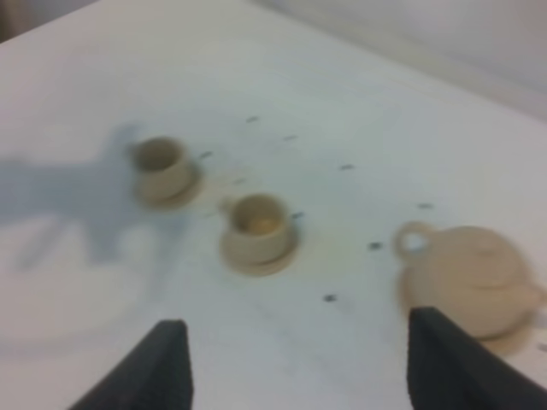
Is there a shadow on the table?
Yes, a shadow falls across the left side of the table.
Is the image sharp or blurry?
Blurry and low in detail
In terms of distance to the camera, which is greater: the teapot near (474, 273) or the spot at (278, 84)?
spot at (278, 84)
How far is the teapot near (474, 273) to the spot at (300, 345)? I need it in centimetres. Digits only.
14.3
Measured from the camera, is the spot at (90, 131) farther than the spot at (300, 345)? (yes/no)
yes
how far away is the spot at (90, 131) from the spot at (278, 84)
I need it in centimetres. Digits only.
23.6
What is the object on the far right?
A tan teapot
